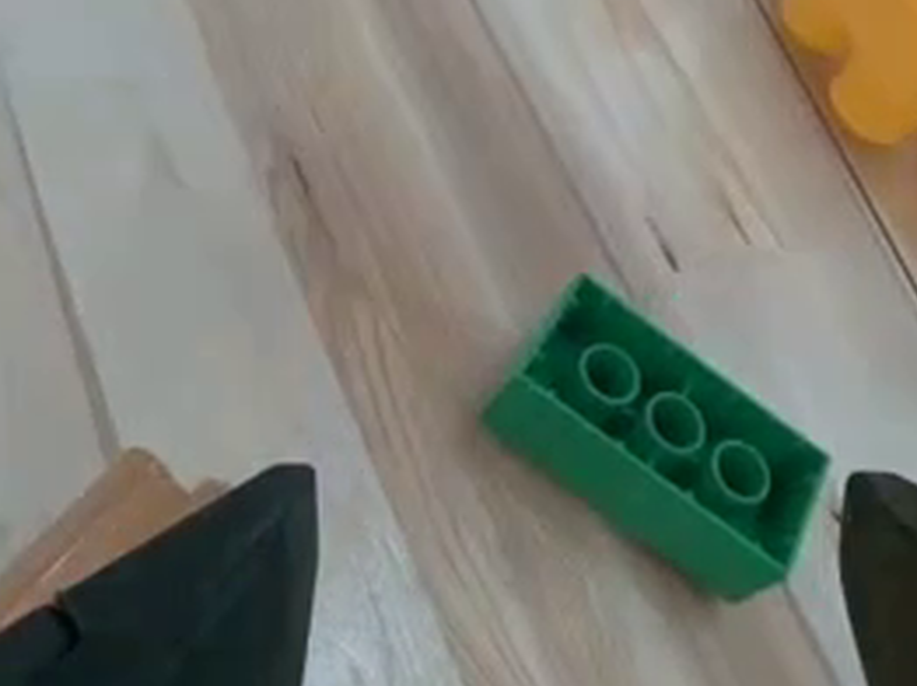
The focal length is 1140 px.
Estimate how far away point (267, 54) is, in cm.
25.8
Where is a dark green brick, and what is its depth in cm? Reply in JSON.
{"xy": [659, 488], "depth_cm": 21.4}
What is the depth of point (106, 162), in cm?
22.7
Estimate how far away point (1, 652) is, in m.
0.068
